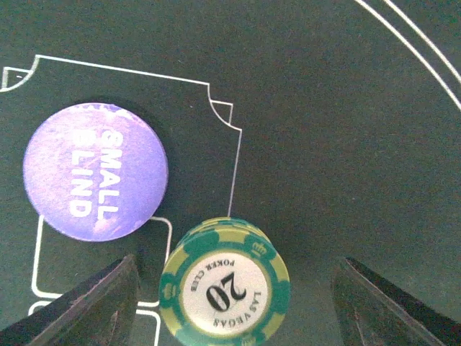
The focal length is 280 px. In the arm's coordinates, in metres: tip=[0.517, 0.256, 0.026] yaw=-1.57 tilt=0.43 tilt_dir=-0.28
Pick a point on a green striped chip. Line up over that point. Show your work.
Green striped chip: pixel (225, 292)
Spot straight below the gripper: (235, 272)
Error right in the image ≈ -0.004 m
Error up in the image ≈ -0.002 m
Image right, in the arm's axes = (cos(yaw), sin(yaw)) = (cos(-1.57), sin(-1.57)) = (0.001, -1.000)
Image up, in the arm's axes = (-sin(yaw), cos(yaw)) = (1.000, 0.001)
Move = error right × image right + error up × image up = -0.004 × (0.001, -1.000) + (-0.002) × (1.000, 0.001) = (-0.002, 0.004) m
Target = tip + move = (0.517, 0.256) + (-0.002, 0.004) = (0.515, 0.260) m
Distance to move = √((-0.002)² + 0.004²) = 0.004 m
Lined up before the move (within 0.02 m)? 0.004 < 0.02, so yes
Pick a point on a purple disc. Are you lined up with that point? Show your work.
Purple disc: pixel (95, 167)
Spot straight below the gripper: (235, 272)
Error right in the image ≈ -0.046 m
Error up in the image ≈ 0.035 m
Image right, in the arm's axes = (cos(yaw), sin(yaw)) = (cos(-1.57), sin(-1.57)) = (0.001, -1.000)
Image up, in the arm's axes = (-sin(yaw), cos(yaw)) = (1.000, 0.001)
Move = error right × image right + error up × image up = -0.046 × (0.001, -1.000) + 0.035 × (1.000, 0.001) = (0.035, 0.046) m
Target = tip + move = (0.517, 0.256) + (0.035, 0.046) = (0.552, 0.302) m
Distance to move = √(0.035² + 0.046²) = 0.058 m
Lined up (within 0.02 m)? 0.058 ≥ 0.02, so no
